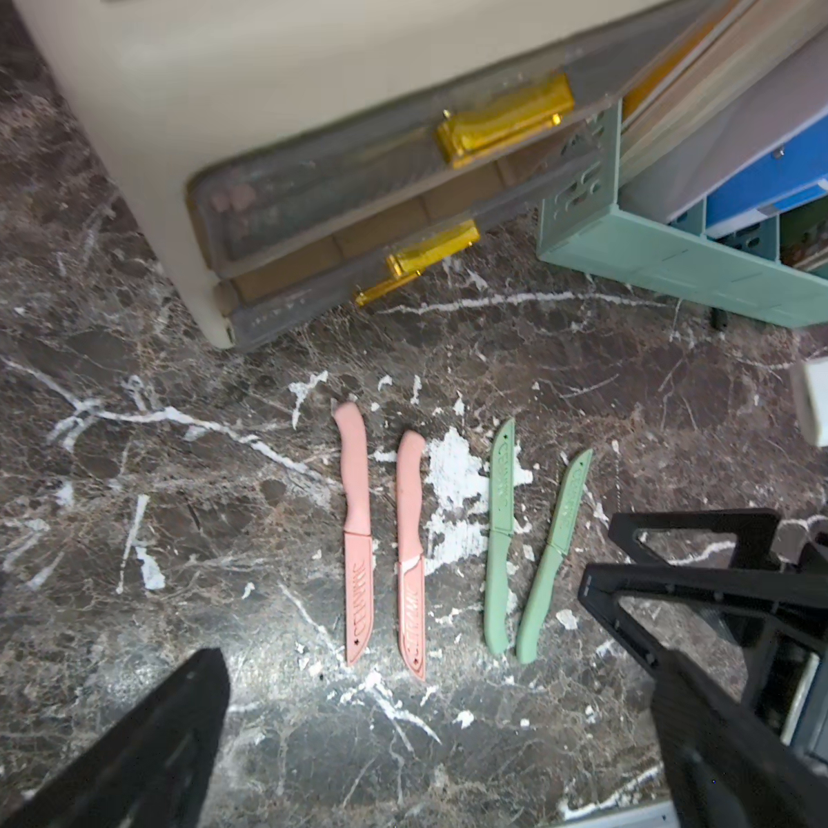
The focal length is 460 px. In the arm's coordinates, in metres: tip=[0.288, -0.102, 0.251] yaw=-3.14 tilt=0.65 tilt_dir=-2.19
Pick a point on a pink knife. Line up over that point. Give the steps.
Pink knife: at (359, 559)
Spot straight below the gripper: (295, 509)
Offset right in the image ≈ 0.043 m
Offset up in the image ≈ -0.034 m
Image right, in the arm's axes = (cos(yaw), sin(yaw)) = (cos(-3.14), sin(-3.14)) = (-1.000, -0.002)
Image up, in the arm's axes = (-sin(yaw), cos(yaw)) = (0.002, -1.000)
Move = offset right * image right + offset up * image up = 0.043 * (-1.000, -0.002) + (-0.034) * (0.002, -1.000) = (-0.043, 0.034) m
New position = tip + move = (0.288, -0.102) + (-0.043, 0.034) = (0.245, -0.068) m
Distance to move = sqrt((-0.043)^2 + 0.034^2) = 0.055 m
Lined up before moving (within 0.02 m)? 0.055 >= 0.02, so no
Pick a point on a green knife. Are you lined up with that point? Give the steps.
Green knife: at (575, 478)
Spot straight below the gripper: (295, 509)
Offset right in the image ≈ 0.225 m
Offset up in the image ≈ 0.013 m
Image right, in the arm's axes = (cos(yaw), sin(yaw)) = (cos(-3.14), sin(-3.14)) = (-1.000, -0.002)
Image up, in the arm's axes = (-sin(yaw), cos(yaw)) = (0.002, -1.000)
Move = offset right * image right + offset up * image up = 0.225 * (-1.000, -0.002) + 0.013 * (0.002, -1.000) = (-0.225, -0.013) m
New position = tip + move = (0.288, -0.102) + (-0.225, -0.013) = (0.063, -0.115) m
Distance to move = sqrt((-0.225)^2 + (-0.013)^2) = 0.225 m
Lined up (within 0.02 m)? 0.225 >= 0.02, so no
